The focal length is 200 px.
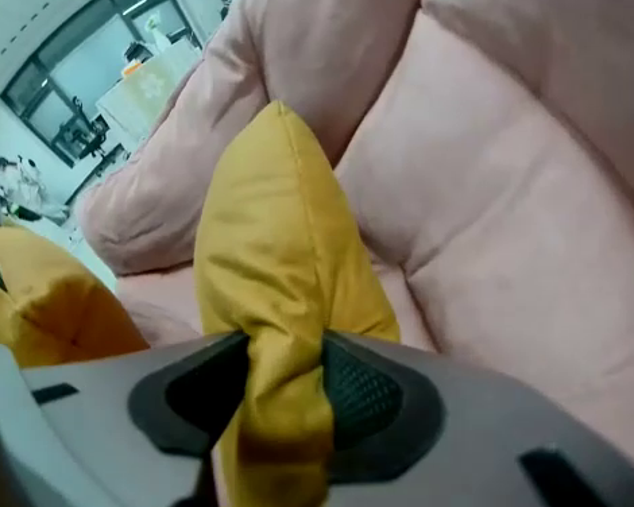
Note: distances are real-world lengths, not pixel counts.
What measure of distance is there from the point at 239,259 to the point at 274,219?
1.16 inches

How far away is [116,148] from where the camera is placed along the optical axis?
2.157 metres

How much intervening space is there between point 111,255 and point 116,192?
0.360ft

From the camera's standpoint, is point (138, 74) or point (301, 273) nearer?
point (301, 273)

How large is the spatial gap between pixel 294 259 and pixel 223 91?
0.169m

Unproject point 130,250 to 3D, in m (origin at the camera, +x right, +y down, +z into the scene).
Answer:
(-0.263, 0.001, 0.220)

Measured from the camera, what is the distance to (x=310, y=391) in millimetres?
102

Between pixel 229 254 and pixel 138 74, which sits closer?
pixel 229 254

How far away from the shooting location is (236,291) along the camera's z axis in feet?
0.343

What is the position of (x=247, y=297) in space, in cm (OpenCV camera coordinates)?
(-3.6, 2.4, 10.3)

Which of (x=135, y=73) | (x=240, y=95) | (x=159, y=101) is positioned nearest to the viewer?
(x=240, y=95)

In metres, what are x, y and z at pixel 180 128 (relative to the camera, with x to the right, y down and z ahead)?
(-0.140, -0.129, 0.160)

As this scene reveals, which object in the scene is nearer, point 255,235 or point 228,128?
point 255,235

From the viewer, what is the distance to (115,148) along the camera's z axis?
214.7 centimetres

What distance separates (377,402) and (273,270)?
7.7cm

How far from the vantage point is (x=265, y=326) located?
101 millimetres

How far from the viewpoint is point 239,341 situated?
95mm

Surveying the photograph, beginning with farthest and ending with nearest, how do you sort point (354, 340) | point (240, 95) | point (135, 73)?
point (135, 73), point (240, 95), point (354, 340)

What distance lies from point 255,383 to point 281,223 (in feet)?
0.287

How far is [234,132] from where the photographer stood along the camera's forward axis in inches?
6.38

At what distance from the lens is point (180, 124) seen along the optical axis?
0.159m

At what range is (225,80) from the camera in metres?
0.133
